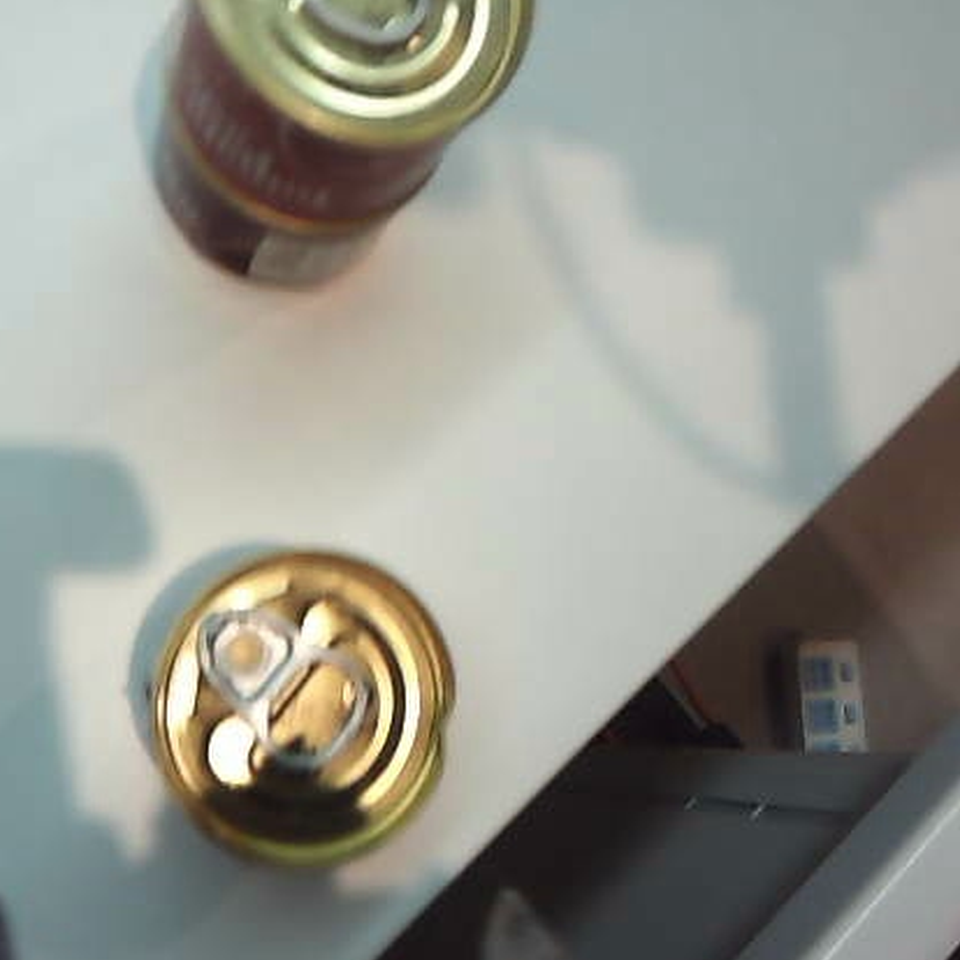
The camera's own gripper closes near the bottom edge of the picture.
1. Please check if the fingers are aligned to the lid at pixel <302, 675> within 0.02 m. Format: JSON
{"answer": false}
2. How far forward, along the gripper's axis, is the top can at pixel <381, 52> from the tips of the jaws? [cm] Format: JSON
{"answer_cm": 11.2}
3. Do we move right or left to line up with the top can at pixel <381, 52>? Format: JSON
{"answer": "right"}
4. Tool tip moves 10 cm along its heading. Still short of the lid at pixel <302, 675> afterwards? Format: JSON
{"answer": false}
